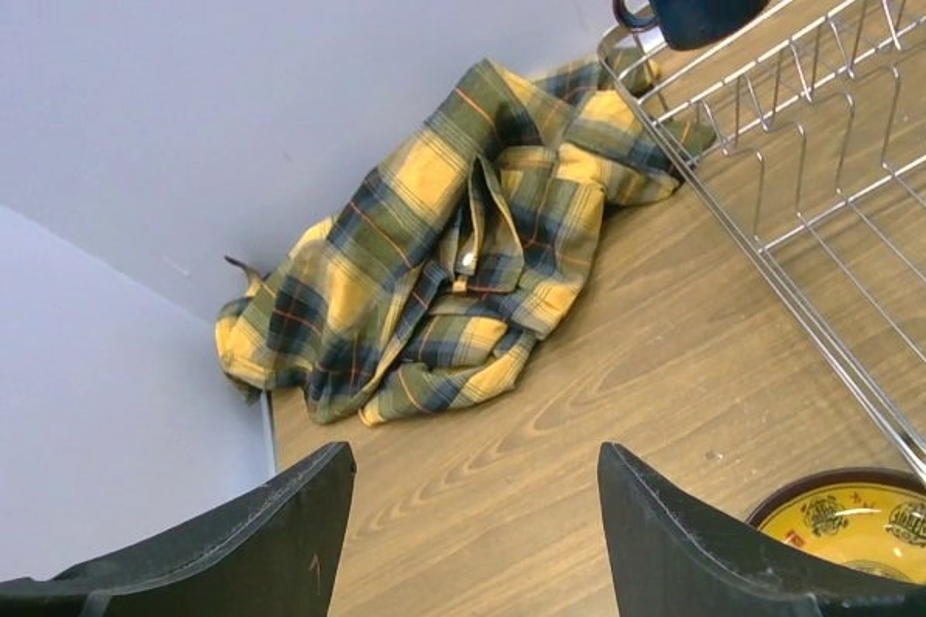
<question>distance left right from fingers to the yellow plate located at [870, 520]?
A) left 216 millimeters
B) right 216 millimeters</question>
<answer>B</answer>
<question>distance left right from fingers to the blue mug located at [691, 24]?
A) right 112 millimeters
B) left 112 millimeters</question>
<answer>A</answer>
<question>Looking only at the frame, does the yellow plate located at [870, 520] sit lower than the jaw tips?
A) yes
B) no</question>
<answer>A</answer>
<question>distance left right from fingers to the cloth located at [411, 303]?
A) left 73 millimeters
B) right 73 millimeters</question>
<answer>A</answer>
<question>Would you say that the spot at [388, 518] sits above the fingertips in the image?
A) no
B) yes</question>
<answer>A</answer>
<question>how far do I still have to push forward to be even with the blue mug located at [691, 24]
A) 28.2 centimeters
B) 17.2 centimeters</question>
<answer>A</answer>
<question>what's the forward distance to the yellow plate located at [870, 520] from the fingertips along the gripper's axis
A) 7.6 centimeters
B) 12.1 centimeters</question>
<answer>A</answer>
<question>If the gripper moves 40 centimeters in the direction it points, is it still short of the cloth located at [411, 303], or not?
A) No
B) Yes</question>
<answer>A</answer>
